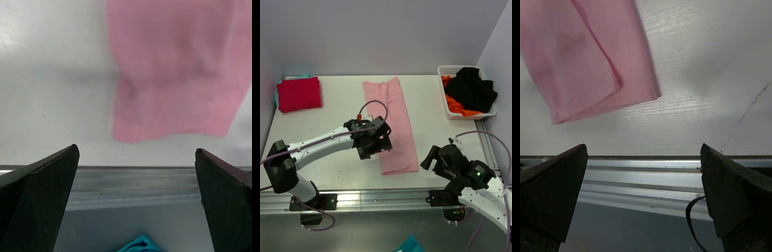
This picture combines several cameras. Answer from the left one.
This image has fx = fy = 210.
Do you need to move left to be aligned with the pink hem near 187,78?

No

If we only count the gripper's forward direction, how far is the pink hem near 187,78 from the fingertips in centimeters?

12.7

